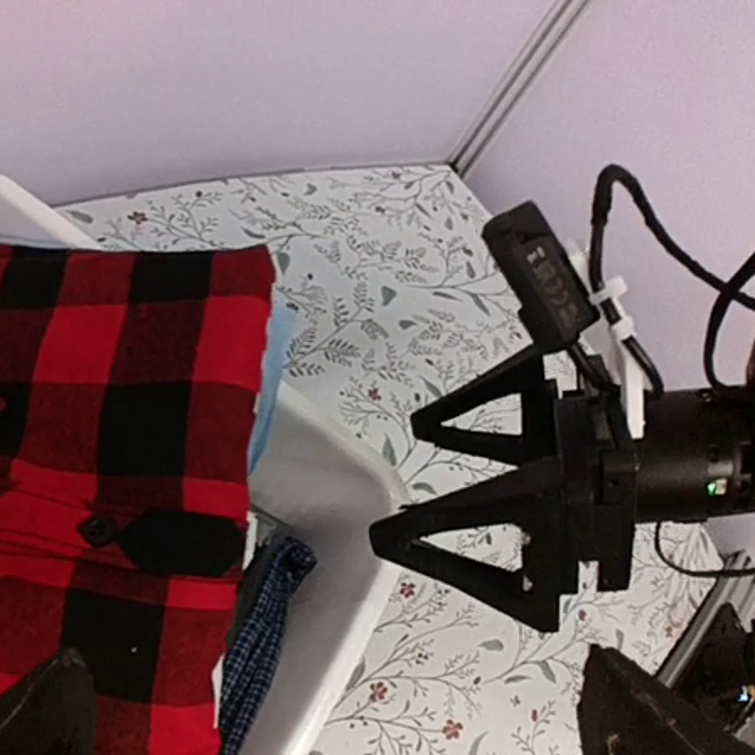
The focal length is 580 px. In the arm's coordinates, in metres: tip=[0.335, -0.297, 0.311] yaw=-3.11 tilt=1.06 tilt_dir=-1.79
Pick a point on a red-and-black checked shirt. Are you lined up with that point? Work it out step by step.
Red-and-black checked shirt: pixel (27, 467)
Spot straight below the gripper: (204, 699)
Offset right in the picture ≈ -0.080 m
Offset up in the picture ≈ 0.081 m
Picture right, in the arm's axes = (cos(yaw), sin(yaw)) = (cos(-3.11), sin(-3.11)) = (-1.000, -0.032)
Picture up, in the arm's axes = (-sin(yaw), cos(yaw)) = (0.032, -1.000)
Move = offset right * picture right + offset up * picture up = -0.080 * (-1.000, -0.032) + 0.081 * (0.032, -1.000) = (0.083, -0.078) m
New position = tip + move = (0.335, -0.297) + (0.083, -0.078) = (0.418, -0.375) m
Distance to move = sqrt(0.083^2 + (-0.078)^2) = 0.114 m
Lined up (within 0.02 m)? 0.114 >= 0.02, so no
